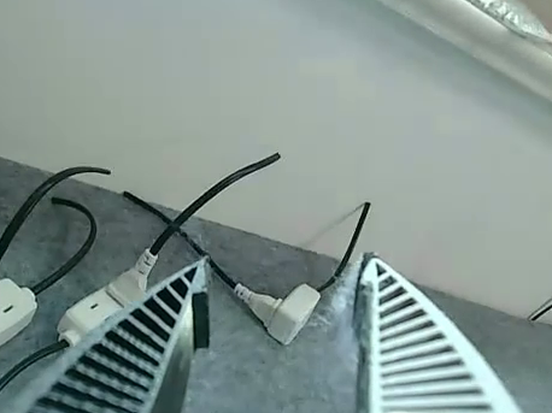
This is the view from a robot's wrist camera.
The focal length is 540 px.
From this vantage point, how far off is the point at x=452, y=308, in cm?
61.2 cm
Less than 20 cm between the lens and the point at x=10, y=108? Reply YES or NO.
NO
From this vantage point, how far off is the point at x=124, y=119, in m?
0.423 m
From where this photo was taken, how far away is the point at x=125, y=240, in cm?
42.2 cm
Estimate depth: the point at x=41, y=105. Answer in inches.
15.8 in
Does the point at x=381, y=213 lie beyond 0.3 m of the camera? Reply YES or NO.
YES
